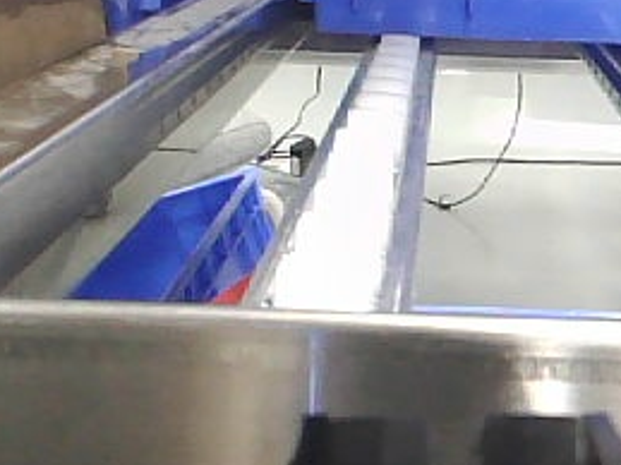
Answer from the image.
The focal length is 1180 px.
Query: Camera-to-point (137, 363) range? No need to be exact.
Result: about 0.21 m
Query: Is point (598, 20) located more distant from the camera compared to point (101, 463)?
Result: yes
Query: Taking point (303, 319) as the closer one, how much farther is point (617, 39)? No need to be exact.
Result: about 0.49 m
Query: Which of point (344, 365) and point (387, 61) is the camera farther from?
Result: point (387, 61)
